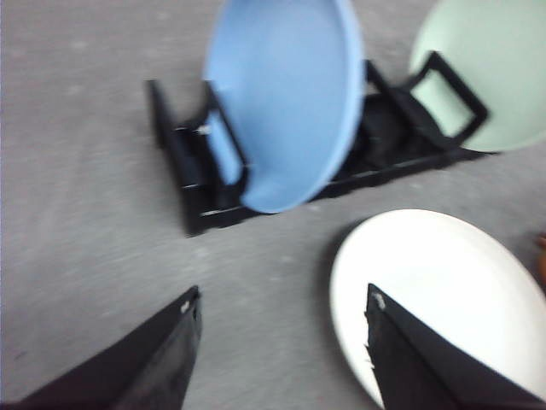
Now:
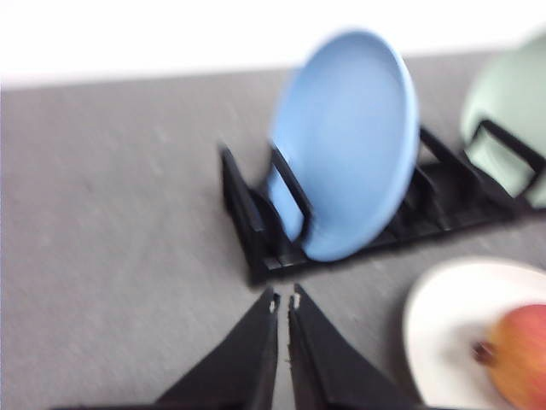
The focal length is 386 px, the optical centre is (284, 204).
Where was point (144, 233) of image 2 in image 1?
[67, 168]
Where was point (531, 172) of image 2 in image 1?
[472, 115]
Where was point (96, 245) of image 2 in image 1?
[13, 182]
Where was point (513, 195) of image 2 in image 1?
[450, 134]
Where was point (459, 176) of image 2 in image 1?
[401, 121]
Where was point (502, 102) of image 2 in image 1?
[457, 34]
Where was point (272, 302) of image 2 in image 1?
on the gripper
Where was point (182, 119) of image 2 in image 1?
[104, 16]
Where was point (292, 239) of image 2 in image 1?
[230, 184]
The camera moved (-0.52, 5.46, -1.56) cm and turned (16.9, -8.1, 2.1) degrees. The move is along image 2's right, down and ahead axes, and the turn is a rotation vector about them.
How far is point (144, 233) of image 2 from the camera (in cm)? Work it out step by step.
Same point in image 1: (67, 168)
Lens distortion: small
Without the rotation = (67, 168) rotated by (-16.9, 8.1, -2.1) degrees = (132, 289)
Shift in y = 289 - 233 = 56 px
Pixels from centre = 289 - 204 = 85 px
Depth = (focal length * move down - pixels from centre * move ahead) / shift = (386 * 5.46 - 85 * (-1.56)) / 56 = (2107.56 - (-132.6)) / 56 = 2240.16 / 56 = 40.0 cm
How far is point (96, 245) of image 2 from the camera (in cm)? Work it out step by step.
Same point in image 1: (13, 182)
Lens distortion: small
Without the rotation = (13, 182) rotated by (-16.9, 8.1, -2.1) degrees = (83, 303)
Shift in y = 303 - 245 = 58 px
Pixels from centre = 303 - 204 = 99 px
Depth = (focal length * move down - pixels from centre * move ahead) / shift = (386 * 5.46 - 99 * (-1.56)) / 58 = (2107.56 - (-154.44)) / 58 = 2262 / 58 = 39.0 cm
